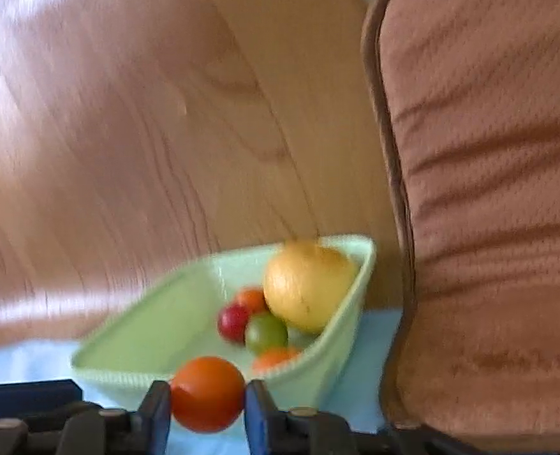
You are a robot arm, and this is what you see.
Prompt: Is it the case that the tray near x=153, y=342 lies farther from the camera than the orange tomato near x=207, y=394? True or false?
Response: true

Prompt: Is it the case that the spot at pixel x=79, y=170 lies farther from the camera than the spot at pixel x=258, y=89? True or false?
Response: true

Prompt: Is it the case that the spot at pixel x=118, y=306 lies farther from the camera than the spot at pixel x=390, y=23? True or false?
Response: true

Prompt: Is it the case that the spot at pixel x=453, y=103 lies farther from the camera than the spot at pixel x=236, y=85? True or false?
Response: false

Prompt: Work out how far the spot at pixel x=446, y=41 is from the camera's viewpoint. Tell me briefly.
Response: Depth: 10.4 in.

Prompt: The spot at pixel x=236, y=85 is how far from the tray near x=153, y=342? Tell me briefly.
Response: Estimated: 7.7 in.

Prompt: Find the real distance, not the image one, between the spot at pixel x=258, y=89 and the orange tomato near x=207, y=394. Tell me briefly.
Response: That's roughly 9.5 in.

